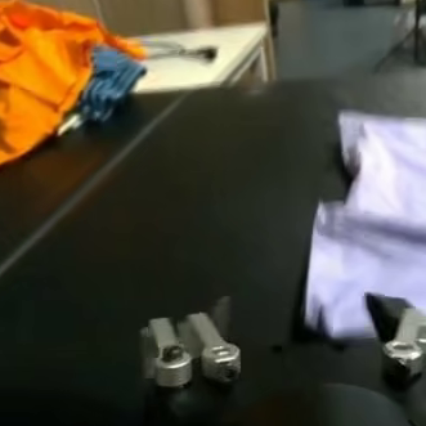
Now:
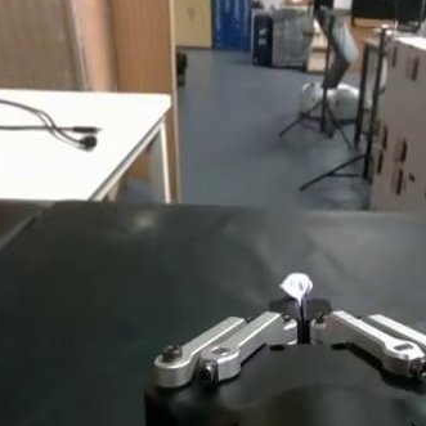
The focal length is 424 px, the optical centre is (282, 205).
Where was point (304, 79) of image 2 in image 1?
[397, 12]
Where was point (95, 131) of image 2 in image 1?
[215, 49]
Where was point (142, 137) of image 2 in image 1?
[248, 54]
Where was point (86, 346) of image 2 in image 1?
[232, 142]
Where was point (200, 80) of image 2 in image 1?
[292, 27]
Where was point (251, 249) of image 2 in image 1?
[331, 97]
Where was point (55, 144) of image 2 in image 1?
[185, 63]
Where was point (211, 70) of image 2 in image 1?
[303, 16]
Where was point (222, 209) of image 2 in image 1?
[310, 81]
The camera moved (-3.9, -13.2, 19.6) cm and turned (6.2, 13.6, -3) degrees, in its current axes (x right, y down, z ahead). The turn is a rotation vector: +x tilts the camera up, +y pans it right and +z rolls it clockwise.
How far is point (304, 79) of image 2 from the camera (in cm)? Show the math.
Same point in image 1: (397, 12)
Lens distortion: small
With the camera's turn undone = (397, 12) rotated by (-6.2, -13.6, 3) degrees = (299, 74)
Shift in x = 299 - 304 = -5 px, too small to triangulate
Depth by eye ≈ 533.1 cm
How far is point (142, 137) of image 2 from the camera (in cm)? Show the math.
Same point in image 1: (248, 54)
Lens distortion: small
With the camera's turn undone = (248, 54) rotated by (-6.2, -13.6, 3) degrees = (153, 94)
Shift in y = 94 - 137 = -43 px
Pixels from centre = 94 - 205 = -111 px
Depth = (focal length · move down - pixels from centre · move ahead) / shift = (424 · (-13.2) - (-111) · 19.6) / (-43) = (-5596.8 - (-2175.6)) / (-43) = -3421.2 / (-43) = 79.6 cm
